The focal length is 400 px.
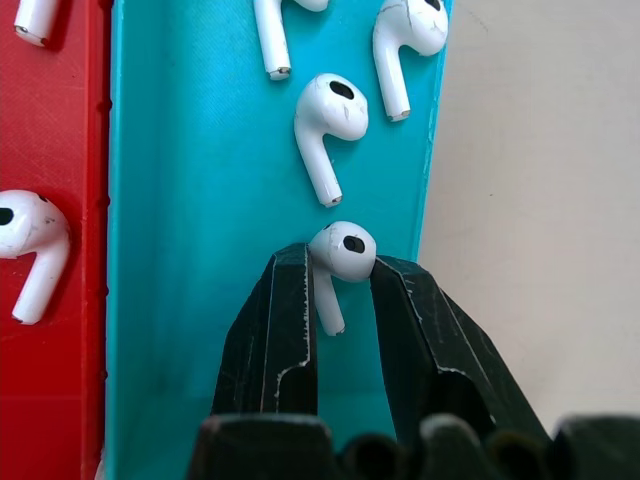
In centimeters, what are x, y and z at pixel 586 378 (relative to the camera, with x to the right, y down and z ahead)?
(9.6, 5.0, 14.0)

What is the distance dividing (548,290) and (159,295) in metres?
0.122

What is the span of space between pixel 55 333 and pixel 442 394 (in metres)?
0.093

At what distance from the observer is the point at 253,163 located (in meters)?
0.099

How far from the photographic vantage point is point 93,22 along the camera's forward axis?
2.78 inches

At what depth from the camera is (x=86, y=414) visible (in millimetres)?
81

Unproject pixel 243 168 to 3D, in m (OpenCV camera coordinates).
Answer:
(-0.018, -0.017, 0.099)

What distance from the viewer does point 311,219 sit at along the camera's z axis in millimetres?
102

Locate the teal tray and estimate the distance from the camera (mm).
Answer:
[201, 249], 100 mm

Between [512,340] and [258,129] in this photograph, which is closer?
[258,129]

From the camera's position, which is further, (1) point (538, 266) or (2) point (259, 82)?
(1) point (538, 266)

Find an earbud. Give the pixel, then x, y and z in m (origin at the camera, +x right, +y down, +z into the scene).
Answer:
(344, 249), at (0.006, 0.003, 0.091)

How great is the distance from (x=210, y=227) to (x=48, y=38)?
0.055 m

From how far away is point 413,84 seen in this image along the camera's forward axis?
0.335 feet

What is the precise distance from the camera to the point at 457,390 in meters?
0.061

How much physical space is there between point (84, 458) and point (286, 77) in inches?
3.79

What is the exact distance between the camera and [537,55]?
11.6 centimetres

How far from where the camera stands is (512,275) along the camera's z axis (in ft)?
0.421
